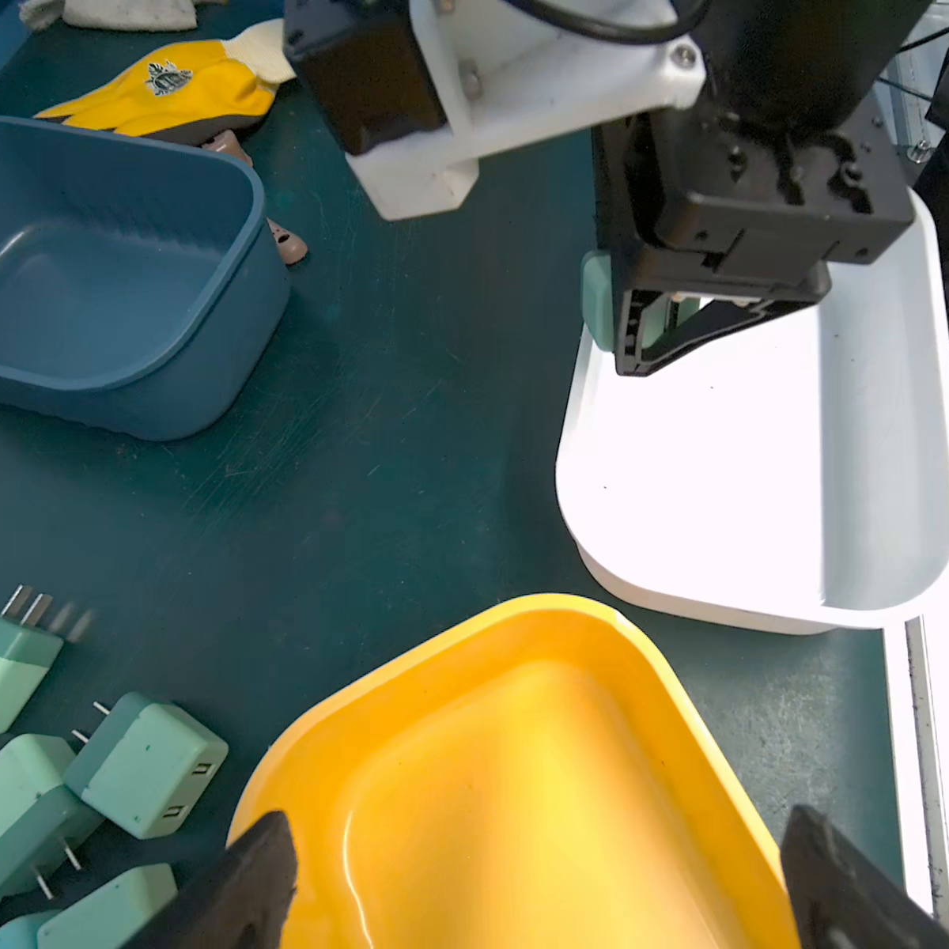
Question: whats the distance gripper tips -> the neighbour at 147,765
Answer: Roughly 20.6 centimeters.

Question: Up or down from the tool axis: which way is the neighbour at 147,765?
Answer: Down.

